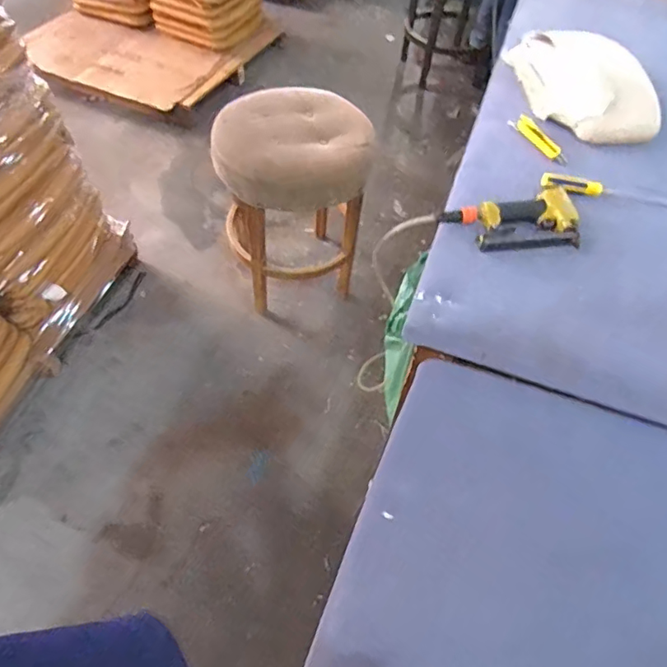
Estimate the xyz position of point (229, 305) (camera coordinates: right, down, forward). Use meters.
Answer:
(-0.354, -0.097, 1.805)

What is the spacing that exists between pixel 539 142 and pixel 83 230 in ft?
4.245

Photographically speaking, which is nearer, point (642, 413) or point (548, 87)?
point (642, 413)

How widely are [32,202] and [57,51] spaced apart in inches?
56.92

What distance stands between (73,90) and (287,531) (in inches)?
84.64

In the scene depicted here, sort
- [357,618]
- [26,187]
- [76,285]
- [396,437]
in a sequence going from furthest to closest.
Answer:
[76,285] → [26,187] → [396,437] → [357,618]

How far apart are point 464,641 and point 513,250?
61.4 cm

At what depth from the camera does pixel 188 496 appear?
1.449m

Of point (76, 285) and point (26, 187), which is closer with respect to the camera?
point (26, 187)

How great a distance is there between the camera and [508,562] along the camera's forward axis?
27.62 inches

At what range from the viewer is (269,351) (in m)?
1.714

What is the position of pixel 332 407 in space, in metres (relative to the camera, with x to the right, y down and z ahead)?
(-0.004, 0.224, 1.612)

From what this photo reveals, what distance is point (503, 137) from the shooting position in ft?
3.767

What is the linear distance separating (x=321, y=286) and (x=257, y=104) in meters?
0.675

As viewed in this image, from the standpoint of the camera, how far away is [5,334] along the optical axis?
1423 mm

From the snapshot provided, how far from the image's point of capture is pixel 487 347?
33.11 inches

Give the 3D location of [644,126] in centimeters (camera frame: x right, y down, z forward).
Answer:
(66.3, -44.2, 113.1)

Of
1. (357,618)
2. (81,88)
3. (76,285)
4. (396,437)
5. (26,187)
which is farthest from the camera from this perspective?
(81,88)

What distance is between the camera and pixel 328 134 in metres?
1.507

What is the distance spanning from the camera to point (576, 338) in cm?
83.5

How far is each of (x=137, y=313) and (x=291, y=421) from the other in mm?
660

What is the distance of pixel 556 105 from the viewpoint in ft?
3.937
